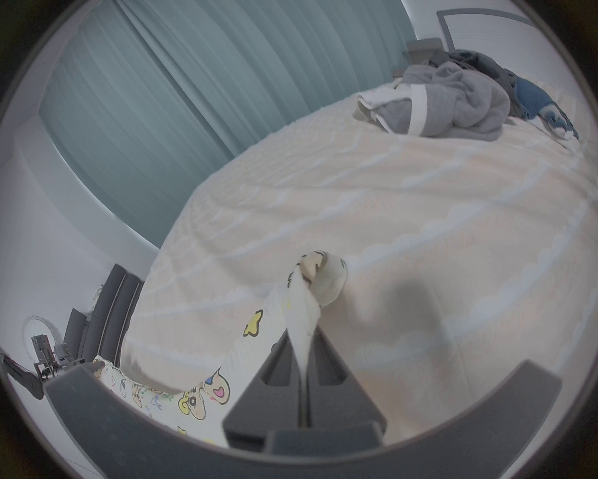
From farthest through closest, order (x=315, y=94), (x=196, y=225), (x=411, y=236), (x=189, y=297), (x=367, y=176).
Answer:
(x=315, y=94) > (x=196, y=225) > (x=189, y=297) > (x=367, y=176) > (x=411, y=236)

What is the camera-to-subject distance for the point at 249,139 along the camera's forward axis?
999 mm

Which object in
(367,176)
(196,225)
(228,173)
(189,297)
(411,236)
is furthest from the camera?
(228,173)

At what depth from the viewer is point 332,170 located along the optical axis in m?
0.23

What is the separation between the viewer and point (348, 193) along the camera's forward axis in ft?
0.59

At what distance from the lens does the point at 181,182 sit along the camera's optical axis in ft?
3.80

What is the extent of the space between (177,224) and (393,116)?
803 mm

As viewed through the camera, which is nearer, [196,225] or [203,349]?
[203,349]

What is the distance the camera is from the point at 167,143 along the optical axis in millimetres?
896

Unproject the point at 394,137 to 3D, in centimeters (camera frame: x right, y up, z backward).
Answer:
(14.4, 15.4, -19.4)

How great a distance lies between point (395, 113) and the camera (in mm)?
202

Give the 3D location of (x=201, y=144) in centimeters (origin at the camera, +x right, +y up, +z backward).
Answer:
(-71.8, 69.7, -96.8)

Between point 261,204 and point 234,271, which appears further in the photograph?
point 261,204

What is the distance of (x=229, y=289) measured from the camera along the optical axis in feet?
0.62

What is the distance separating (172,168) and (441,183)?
1596 mm

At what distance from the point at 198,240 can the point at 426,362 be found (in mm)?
419

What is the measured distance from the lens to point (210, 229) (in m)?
0.33

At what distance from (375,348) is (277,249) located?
13.9 cm

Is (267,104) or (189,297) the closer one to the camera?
(189,297)

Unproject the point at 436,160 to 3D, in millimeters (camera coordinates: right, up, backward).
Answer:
(161, 92, -140)

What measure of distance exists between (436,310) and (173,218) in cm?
194.6

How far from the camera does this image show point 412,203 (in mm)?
133

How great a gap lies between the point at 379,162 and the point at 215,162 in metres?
1.27
